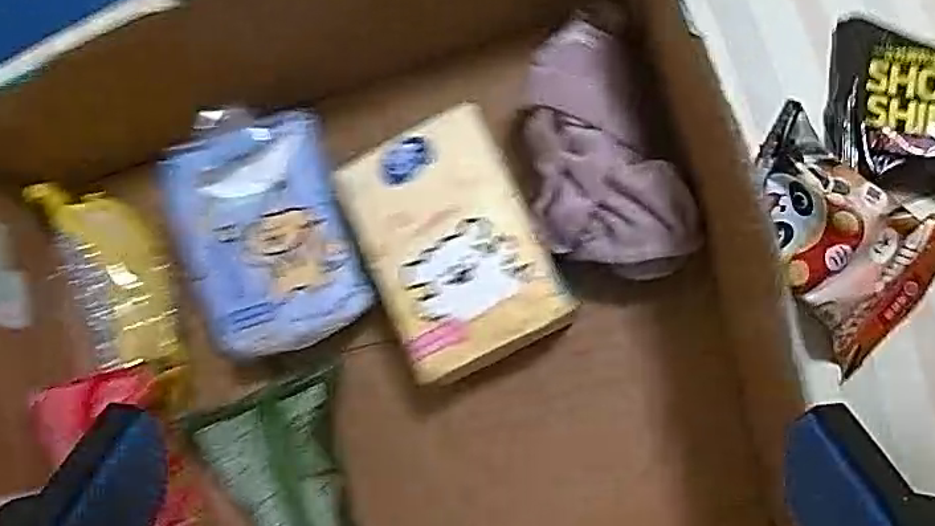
Query: Which of the two gets the smaller horizontal pixel coordinate, the light blue pouch or the yellow packet @ (109, 284)? Format: JSON
Result: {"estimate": "the yellow packet"}
Query: If you rotated this photo by 180 degrees, would the light blue pouch be the higher of the two, compared with the green packet @ (293, 497)? Format: JSON
Result: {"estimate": "no"}
Query: Is it wrong to say the yellow tissue pack isn't to the right of the green packet @ (293, 497)? Format: JSON
Result: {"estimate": "yes"}
Query: If I'm looking into the lens and want the yellow tissue pack moved next to the light blue pouch, do I move it to my right or left? Format: JSON
Result: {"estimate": "right"}
